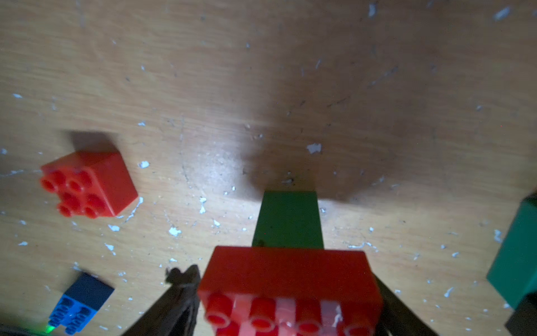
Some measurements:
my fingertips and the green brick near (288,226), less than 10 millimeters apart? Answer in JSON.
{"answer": false}
